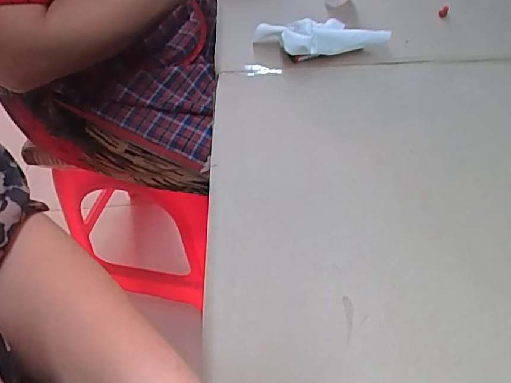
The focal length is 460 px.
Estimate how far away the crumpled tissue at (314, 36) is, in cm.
44.7
